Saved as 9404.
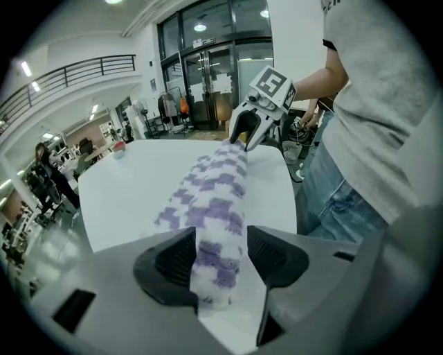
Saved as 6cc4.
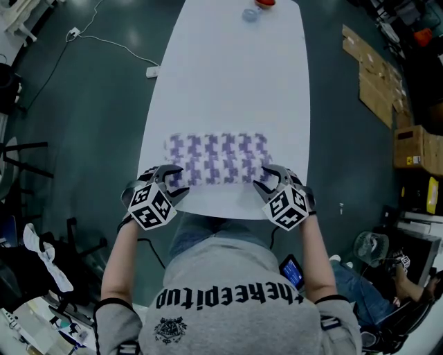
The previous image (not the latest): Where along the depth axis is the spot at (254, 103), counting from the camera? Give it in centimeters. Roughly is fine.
21 cm

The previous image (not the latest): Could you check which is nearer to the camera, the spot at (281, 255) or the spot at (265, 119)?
the spot at (281, 255)

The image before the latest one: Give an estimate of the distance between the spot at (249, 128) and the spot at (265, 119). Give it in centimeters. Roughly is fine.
7 cm

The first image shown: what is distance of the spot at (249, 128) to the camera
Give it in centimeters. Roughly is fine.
28 cm

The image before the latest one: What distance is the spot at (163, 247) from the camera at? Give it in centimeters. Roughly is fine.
5 cm

